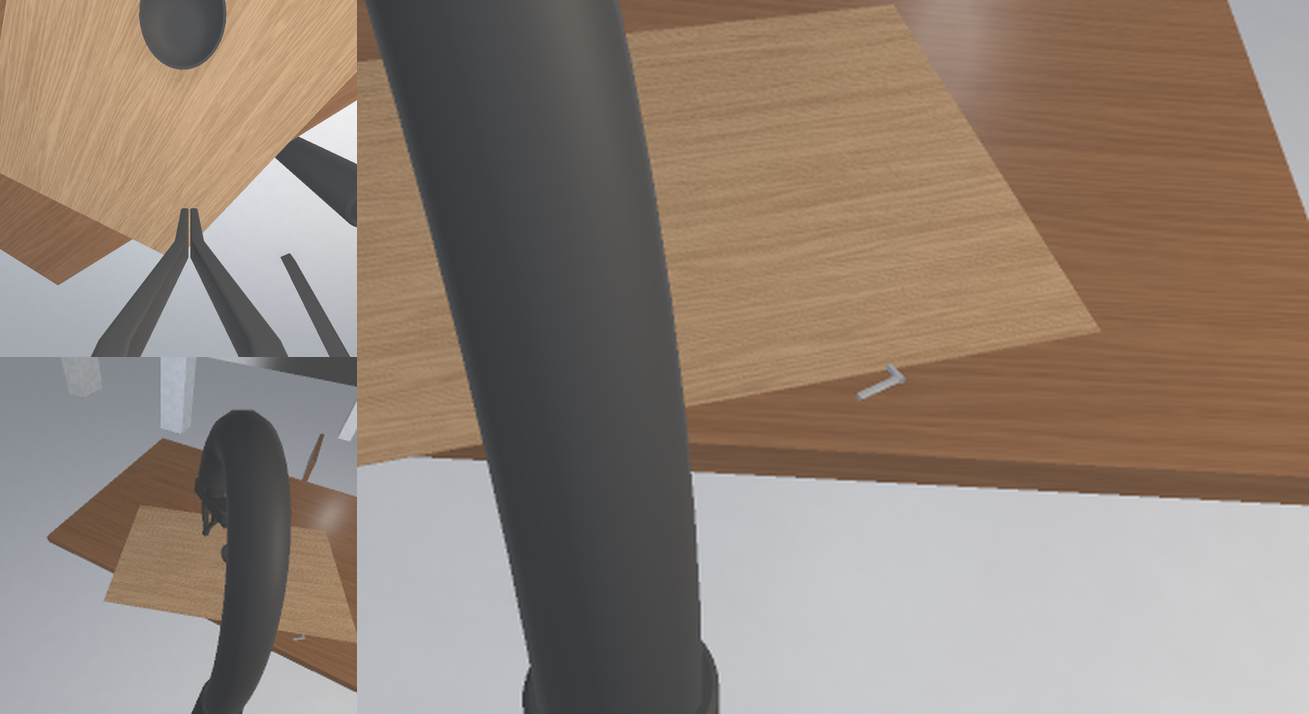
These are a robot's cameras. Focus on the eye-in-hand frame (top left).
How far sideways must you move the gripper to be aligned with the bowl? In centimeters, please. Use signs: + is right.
-0.8
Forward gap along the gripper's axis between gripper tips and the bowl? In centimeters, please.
18.1
